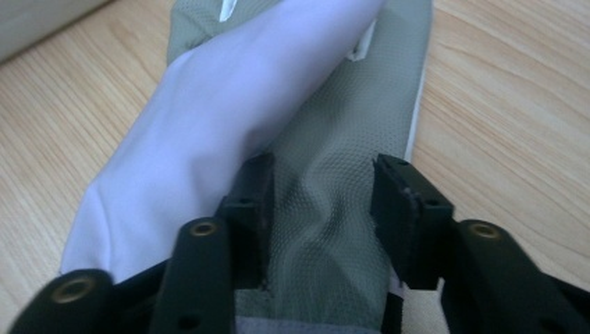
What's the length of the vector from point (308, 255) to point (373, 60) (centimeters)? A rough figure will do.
7 cm

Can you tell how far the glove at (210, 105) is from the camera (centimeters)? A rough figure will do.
8 cm

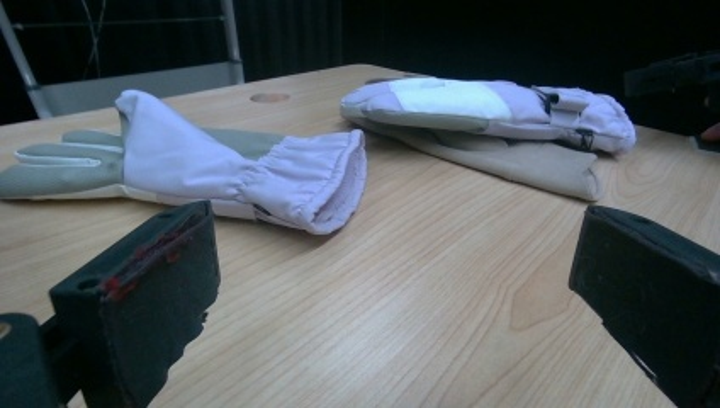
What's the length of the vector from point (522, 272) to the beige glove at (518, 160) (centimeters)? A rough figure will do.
14 cm

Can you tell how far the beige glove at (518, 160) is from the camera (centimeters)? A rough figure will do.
30 cm

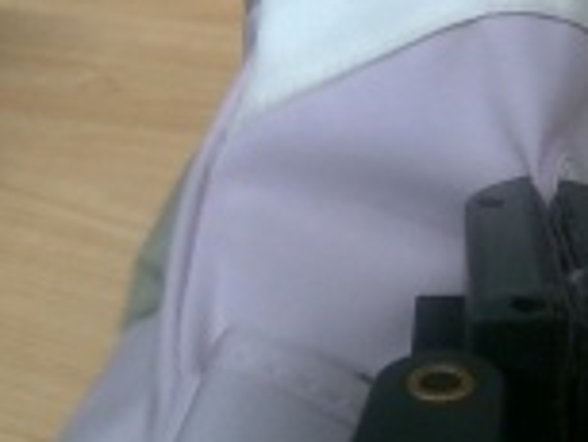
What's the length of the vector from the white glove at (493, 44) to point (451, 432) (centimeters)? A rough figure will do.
6 cm

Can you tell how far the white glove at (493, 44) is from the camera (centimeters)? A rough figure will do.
11 cm

